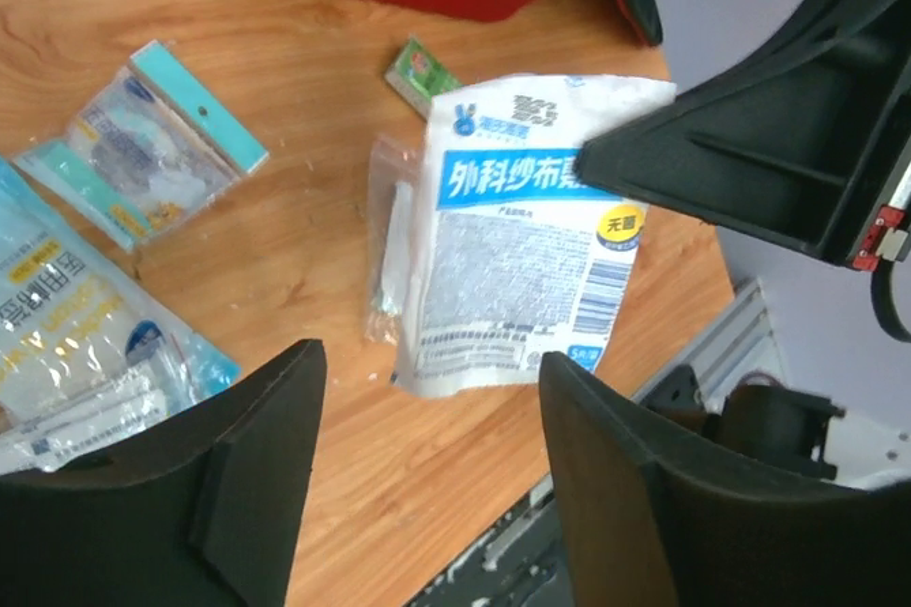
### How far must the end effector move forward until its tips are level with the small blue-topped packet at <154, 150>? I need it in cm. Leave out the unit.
14.8

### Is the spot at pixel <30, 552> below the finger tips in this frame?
Yes.

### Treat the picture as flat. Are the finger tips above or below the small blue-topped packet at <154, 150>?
Below.

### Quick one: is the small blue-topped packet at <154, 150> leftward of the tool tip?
Yes.

